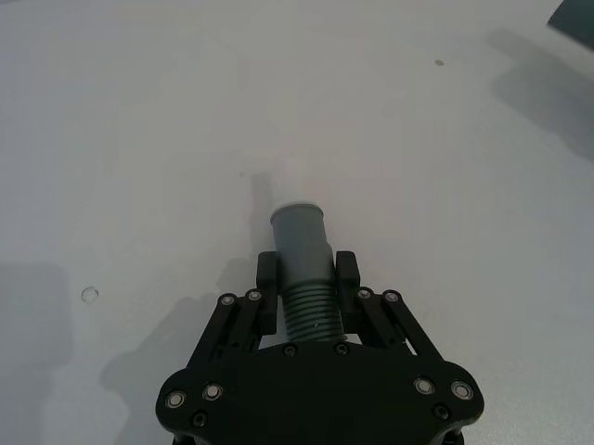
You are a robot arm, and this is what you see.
1. Where along the depth axis is the corrugated pipe near x=310, y=311, counting from the camera?
15.1 cm
2. Could you estimate how far the point at x=450, y=356 is from the camera?
16.6 cm
3. Would you say the point at x=16, y=177 sits under 8 cm away from the camera? Write 1 for yes and 0 for no.
0
4. How far back from the lens is the point at x=432, y=138?
22.5 cm
5. is the camera less than 10 cm away from the point at x=216, y=120
Write 1 for yes and 0 for no.
0
6. how far away is the point at x=129, y=151 from the camera in this shot
20.0 cm
